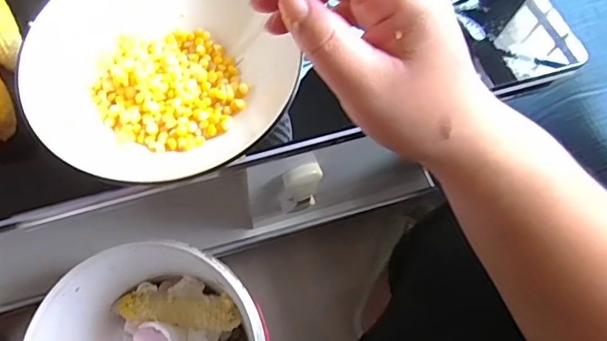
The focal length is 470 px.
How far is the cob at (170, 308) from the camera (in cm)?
65.6
